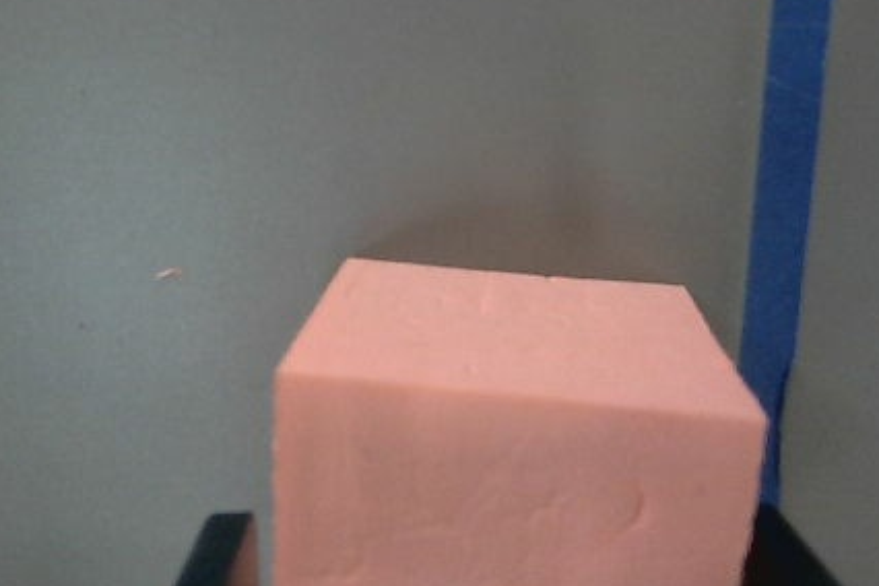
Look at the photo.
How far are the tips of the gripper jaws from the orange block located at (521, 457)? The orange block located at (521, 457) is 5.2 centimetres away.
